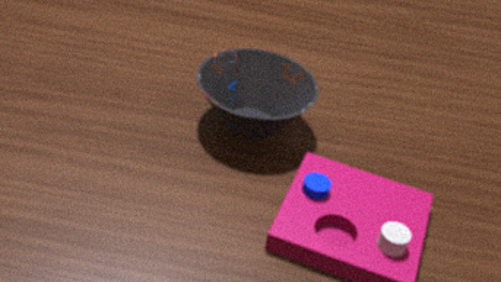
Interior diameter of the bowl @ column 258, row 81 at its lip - 10.0 centimeters
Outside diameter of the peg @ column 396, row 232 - 2.1 centimeters
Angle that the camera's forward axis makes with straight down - 51°
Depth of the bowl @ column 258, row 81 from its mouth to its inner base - 4.3 centimeters
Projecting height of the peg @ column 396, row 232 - 1.4 centimeters
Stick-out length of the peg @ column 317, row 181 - 0.9 centimeters
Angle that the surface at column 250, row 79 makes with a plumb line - 34°
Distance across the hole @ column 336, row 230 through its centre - 3.3 centimeters
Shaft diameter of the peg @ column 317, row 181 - 2.1 centimeters
